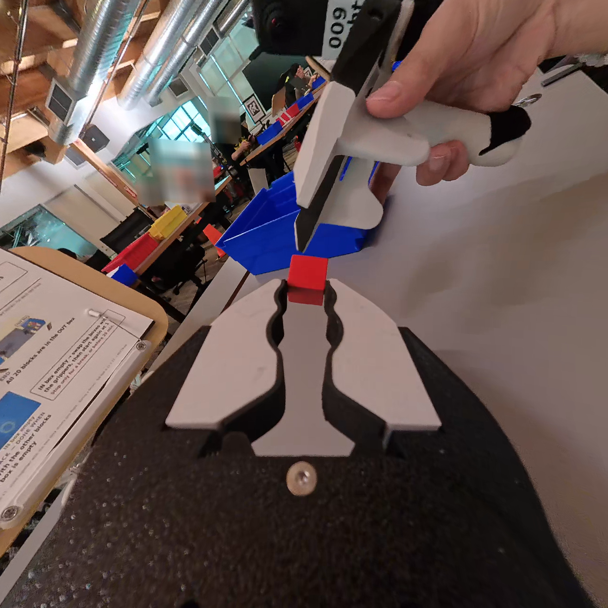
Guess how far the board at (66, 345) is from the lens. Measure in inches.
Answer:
13.1
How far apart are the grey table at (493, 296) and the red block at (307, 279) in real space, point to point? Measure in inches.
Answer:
7.6
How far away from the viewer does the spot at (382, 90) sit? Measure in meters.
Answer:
0.124
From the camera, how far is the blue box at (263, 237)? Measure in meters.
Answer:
0.435
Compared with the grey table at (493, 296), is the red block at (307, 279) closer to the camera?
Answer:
yep
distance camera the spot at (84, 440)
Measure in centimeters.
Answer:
30.1
